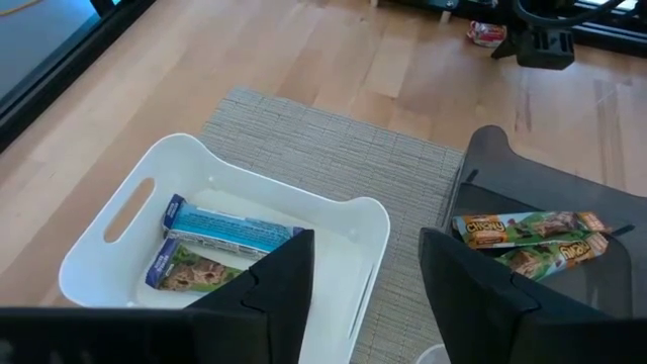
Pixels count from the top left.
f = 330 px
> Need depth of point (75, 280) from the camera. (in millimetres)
The camera sees point (75, 280) at a depth of 213 millimetres.
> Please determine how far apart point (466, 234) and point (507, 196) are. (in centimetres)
The distance separating point (466, 234) and point (507, 196) is roughly 8.2 centimetres.
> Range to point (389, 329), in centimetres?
The depth of point (389, 329) is 27.4 centimetres.
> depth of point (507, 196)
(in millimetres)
The distance from the camera to point (507, 196) is 334 millimetres.
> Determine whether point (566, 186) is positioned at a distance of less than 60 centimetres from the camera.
yes
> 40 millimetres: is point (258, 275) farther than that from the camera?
yes
